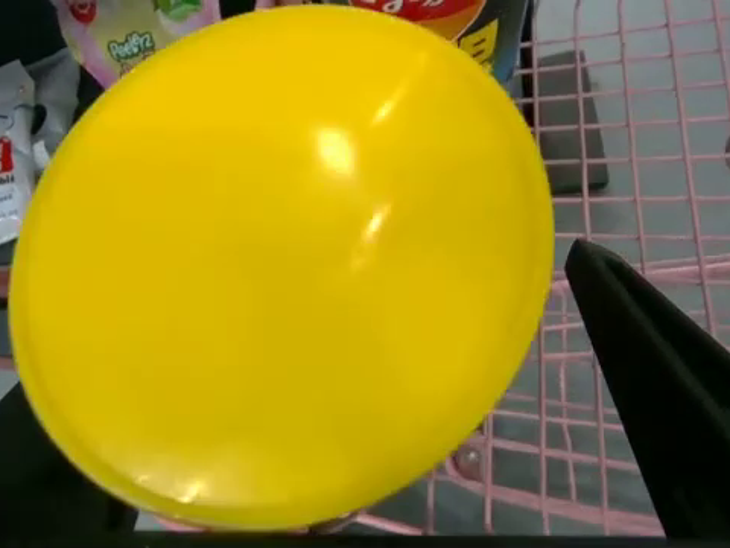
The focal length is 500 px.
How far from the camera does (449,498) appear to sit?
2.585ft

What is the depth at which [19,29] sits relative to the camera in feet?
1.97

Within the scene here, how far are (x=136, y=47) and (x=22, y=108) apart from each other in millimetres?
319

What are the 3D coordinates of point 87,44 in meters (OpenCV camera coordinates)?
(-0.214, -0.176, 0.372)

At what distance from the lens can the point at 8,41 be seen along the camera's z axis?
24.45 inches

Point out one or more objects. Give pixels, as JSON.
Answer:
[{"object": "yellow lid", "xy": [276, 259]}]

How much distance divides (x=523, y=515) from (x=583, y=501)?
0.301ft

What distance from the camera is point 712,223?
2.979 feet

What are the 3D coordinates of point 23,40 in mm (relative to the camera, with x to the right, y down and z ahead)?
(-438, -300, 616)

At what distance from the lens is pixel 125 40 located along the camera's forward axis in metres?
0.35

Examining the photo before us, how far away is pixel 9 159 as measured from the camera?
54.7cm

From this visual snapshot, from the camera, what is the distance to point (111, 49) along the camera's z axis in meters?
0.36

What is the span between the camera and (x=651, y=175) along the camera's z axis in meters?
0.97
